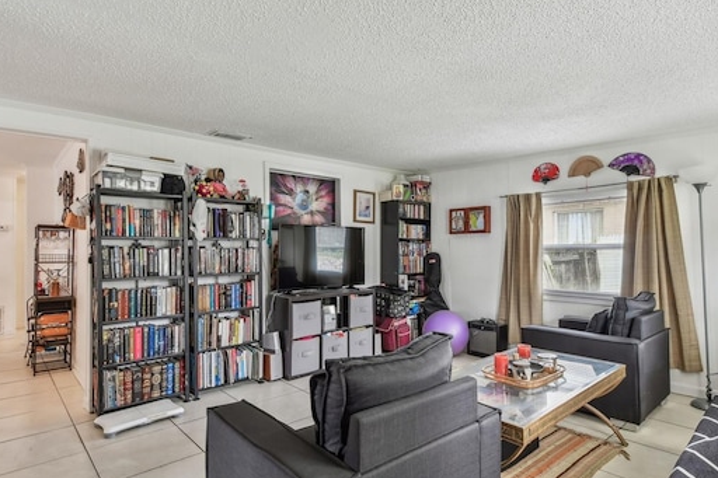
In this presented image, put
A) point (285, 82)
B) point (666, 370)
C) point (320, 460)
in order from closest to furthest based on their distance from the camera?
point (320, 460)
point (285, 82)
point (666, 370)

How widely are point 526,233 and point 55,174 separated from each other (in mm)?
5846

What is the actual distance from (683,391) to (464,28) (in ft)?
12.1

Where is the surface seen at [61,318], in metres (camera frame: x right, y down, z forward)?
(-3.25, 0.88, 4.58)

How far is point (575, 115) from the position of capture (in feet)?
11.0

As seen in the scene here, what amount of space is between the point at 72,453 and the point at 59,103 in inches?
94.0

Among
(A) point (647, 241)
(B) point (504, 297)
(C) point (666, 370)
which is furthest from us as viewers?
(B) point (504, 297)

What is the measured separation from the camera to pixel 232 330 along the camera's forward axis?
3.89 metres

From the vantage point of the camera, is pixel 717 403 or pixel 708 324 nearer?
pixel 717 403

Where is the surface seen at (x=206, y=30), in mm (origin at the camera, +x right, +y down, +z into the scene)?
(-731, -999, 2079)

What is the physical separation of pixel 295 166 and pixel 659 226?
3.61 m

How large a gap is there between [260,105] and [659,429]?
3670 mm

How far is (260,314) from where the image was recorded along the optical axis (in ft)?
13.7

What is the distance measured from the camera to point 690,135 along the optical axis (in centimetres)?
376

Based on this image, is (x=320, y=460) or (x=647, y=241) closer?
(x=320, y=460)

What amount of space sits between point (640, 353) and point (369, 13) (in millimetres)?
2750

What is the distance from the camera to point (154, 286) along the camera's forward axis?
3599mm

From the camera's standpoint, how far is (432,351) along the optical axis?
5.27 ft

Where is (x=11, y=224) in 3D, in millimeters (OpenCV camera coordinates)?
(-5217, -200, 6385)

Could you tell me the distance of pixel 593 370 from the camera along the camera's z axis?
2.59 metres

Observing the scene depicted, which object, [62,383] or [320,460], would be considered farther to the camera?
[62,383]

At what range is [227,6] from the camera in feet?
6.17

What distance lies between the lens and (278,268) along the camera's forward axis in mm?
4293
